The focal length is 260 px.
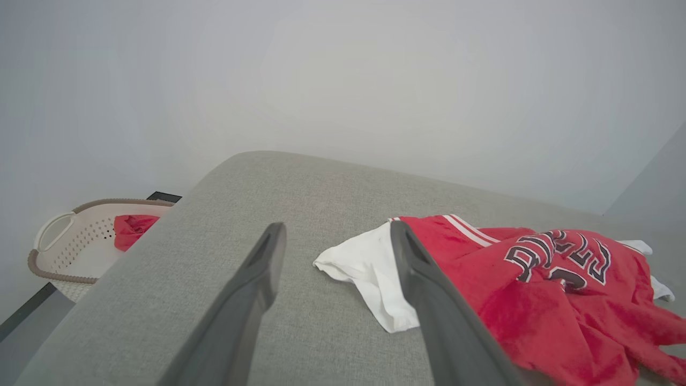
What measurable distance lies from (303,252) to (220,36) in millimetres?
563

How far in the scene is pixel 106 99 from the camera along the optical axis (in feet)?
2.119

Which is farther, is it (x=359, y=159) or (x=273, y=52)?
(x=359, y=159)

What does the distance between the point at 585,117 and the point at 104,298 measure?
3.003 feet

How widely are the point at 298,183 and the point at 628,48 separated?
2.359ft

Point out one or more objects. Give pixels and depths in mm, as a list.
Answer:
- garment [535, 290]: 249 mm
- basket [80, 241]: 626 mm

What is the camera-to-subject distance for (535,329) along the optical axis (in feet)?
0.724

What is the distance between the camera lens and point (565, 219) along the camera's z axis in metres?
0.454

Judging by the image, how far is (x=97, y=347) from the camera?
21.7 cm

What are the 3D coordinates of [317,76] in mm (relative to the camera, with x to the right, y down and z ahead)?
(-59, -298, 607)

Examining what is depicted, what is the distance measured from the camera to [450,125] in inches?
25.02

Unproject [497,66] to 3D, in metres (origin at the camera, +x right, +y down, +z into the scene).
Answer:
(0.329, -0.297, 0.549)

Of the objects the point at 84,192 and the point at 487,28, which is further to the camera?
the point at 84,192

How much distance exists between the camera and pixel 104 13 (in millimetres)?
572

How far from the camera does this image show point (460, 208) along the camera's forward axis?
17.01 inches

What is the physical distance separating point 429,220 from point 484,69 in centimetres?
41.1

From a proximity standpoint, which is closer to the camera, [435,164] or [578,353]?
[578,353]

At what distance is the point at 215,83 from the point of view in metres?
0.645
